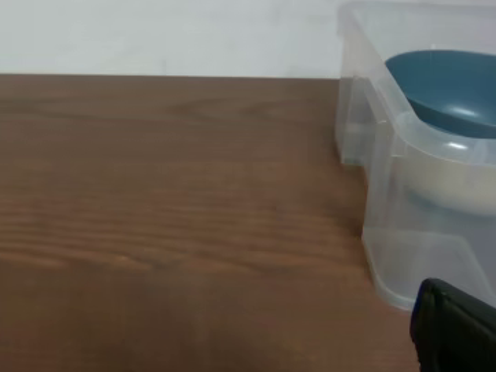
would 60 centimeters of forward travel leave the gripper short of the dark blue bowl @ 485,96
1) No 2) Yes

1

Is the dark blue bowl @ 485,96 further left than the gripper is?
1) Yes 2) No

2

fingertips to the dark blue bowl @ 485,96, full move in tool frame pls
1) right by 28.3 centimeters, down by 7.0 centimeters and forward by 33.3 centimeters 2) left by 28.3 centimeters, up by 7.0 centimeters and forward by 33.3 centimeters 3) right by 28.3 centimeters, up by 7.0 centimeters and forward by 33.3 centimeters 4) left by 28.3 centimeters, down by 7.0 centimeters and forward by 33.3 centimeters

1

